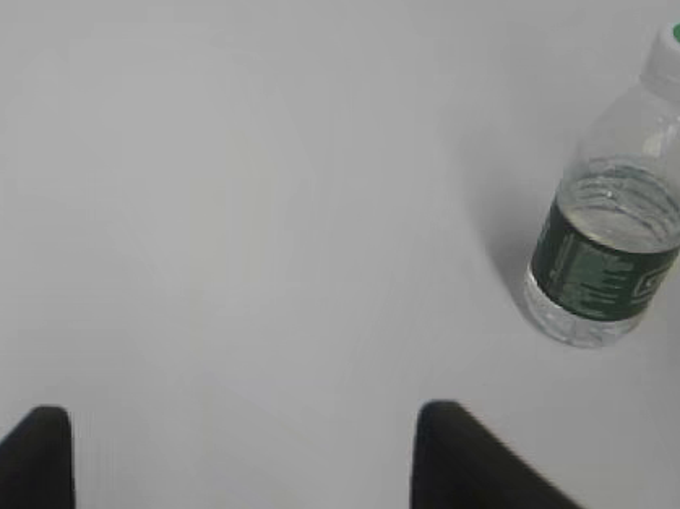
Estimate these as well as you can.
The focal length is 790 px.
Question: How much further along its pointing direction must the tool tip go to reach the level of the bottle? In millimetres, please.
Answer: ~232mm

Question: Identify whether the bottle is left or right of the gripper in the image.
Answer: right

